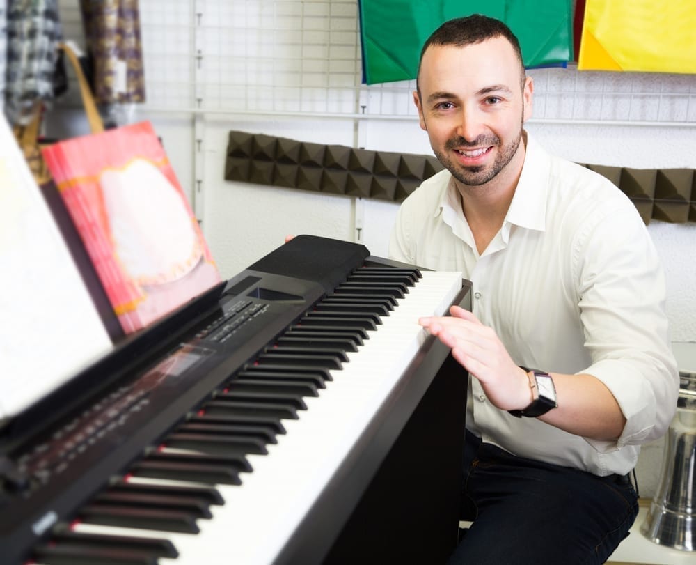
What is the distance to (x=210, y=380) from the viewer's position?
2.42ft

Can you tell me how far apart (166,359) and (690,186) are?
184 cm

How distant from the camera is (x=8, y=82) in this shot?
1.93ft

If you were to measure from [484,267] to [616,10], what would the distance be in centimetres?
86

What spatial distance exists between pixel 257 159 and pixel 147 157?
66.5 inches

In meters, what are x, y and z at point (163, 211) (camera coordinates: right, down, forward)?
(-0.18, -0.07, 0.75)

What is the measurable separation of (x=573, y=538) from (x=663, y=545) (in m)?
0.99

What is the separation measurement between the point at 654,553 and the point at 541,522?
0.96 m

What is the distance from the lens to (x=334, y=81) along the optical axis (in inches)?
91.5

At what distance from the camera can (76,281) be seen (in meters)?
0.64

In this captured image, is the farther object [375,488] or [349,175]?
[349,175]

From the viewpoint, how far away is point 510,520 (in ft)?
4.28

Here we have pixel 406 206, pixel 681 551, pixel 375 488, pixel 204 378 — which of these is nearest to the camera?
pixel 204 378

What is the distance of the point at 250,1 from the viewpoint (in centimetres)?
216

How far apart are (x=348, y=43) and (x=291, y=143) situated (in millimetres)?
338

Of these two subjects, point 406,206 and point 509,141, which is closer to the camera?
point 509,141

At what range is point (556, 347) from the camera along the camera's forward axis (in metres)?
1.46

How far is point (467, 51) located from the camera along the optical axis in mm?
1456

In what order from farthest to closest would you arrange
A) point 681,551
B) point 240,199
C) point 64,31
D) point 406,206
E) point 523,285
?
point 240,199 → point 681,551 → point 406,206 → point 523,285 → point 64,31

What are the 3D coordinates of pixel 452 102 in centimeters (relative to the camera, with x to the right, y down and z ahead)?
(20, -34, 150)

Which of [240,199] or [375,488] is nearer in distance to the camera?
[375,488]

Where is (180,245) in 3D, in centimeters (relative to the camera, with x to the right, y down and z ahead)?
(-16, -4, 77)

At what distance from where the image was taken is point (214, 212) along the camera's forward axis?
2.56m
